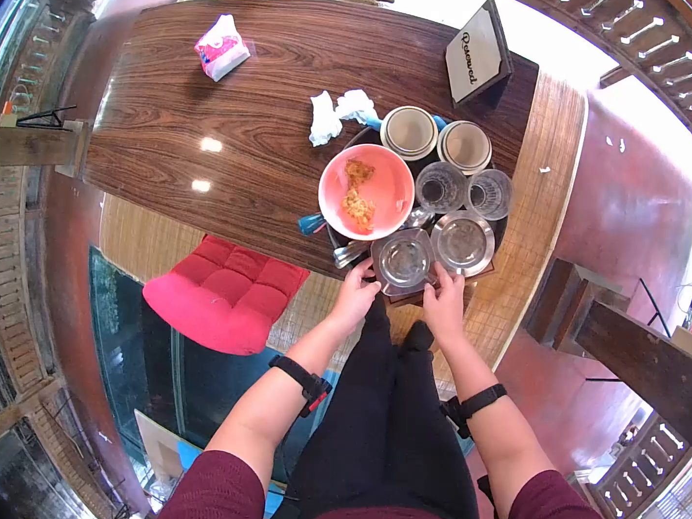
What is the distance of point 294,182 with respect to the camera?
1.875 ft

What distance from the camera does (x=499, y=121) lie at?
1.611 ft

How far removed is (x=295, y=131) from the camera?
0.551m

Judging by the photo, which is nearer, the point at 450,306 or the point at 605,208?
the point at 450,306

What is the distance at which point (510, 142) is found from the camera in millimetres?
501

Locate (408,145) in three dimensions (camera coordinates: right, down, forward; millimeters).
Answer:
(109, -208, 507)

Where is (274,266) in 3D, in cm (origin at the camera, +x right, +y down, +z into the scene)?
(-22.3, 2.3, 91.8)

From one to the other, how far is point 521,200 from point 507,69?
666mm

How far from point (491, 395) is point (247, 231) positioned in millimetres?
534

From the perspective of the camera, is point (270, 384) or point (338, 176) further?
point (338, 176)

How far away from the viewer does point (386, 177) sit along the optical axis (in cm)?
49.8

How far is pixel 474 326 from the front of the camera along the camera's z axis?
3.174 ft

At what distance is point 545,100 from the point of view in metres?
0.778

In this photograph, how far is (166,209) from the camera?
2.001ft

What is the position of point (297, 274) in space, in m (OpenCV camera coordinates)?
(-0.153, 0.046, 0.928)

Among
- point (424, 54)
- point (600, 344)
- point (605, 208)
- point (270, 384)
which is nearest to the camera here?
point (270, 384)

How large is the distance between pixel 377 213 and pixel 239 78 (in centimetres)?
43.7

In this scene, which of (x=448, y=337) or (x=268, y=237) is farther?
(x=268, y=237)

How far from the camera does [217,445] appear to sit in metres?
0.258

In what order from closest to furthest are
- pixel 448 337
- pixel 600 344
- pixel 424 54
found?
pixel 448 337 < pixel 424 54 < pixel 600 344

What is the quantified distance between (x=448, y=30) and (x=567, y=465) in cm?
213.9

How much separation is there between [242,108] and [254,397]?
21.49 inches

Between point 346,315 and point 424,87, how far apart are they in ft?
1.475
